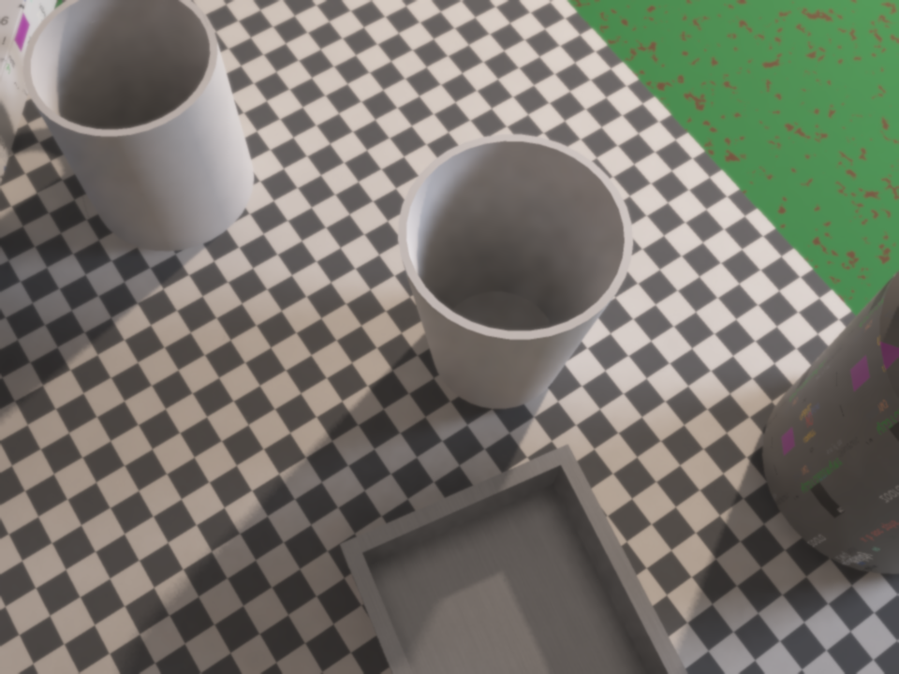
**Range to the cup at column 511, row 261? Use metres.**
~0.43 m

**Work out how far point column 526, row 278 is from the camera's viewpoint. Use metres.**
~0.44 m

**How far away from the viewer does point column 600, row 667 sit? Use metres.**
~0.39 m

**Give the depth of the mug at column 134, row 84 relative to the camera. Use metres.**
~0.46 m

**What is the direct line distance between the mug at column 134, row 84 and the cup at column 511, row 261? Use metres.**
~0.19 m

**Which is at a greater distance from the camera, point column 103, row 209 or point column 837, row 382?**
point column 103, row 209

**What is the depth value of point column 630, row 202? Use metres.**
~0.48 m

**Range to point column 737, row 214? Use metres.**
~0.48 m

